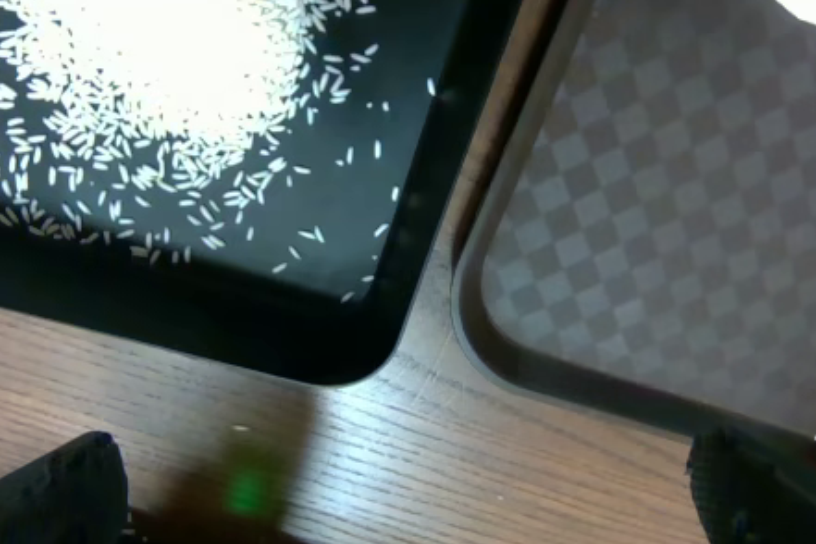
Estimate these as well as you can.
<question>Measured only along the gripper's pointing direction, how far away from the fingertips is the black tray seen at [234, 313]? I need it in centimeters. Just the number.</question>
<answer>12.8</answer>
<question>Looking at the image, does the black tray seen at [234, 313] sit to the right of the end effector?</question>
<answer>no</answer>
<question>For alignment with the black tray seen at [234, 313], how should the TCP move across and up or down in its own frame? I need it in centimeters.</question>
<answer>left: 6.6, down: 5.3</answer>
